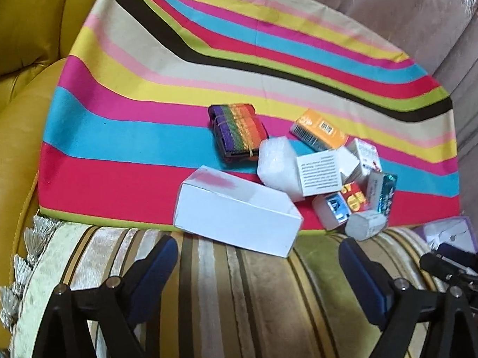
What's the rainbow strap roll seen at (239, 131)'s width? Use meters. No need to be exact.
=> 0.06 m
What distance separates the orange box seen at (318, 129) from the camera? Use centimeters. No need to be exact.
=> 28 cm
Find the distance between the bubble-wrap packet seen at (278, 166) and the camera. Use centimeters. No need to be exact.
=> 20 cm
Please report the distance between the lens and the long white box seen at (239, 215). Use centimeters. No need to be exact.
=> 14 cm
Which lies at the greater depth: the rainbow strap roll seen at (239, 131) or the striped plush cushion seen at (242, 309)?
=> The rainbow strap roll
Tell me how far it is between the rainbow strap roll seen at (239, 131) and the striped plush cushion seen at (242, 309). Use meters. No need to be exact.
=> 0.17 m
